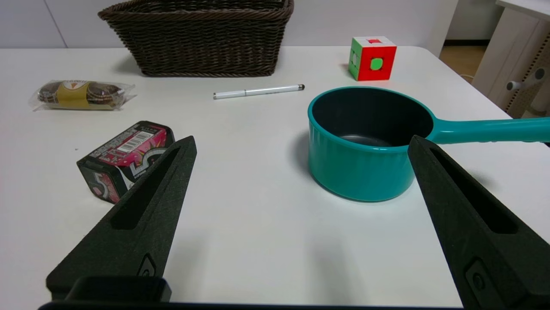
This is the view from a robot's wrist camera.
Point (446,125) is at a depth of 0.23 metres.
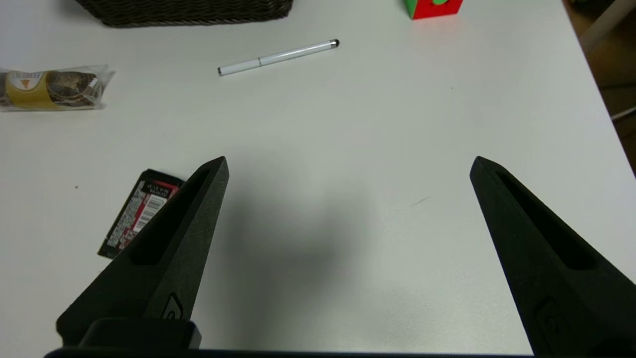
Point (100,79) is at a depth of 0.35 metres.
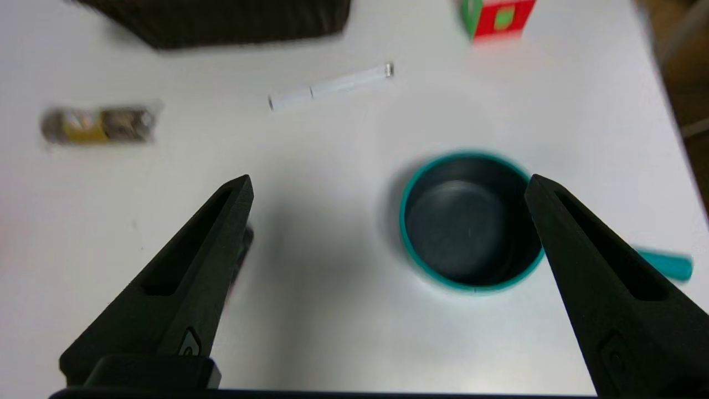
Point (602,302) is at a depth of 0.08 metres.
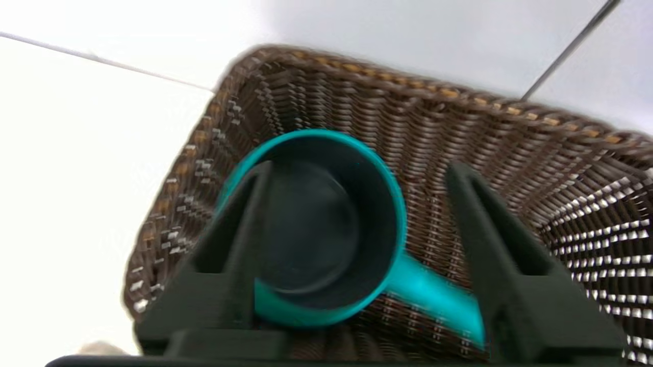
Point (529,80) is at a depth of 0.25 metres.
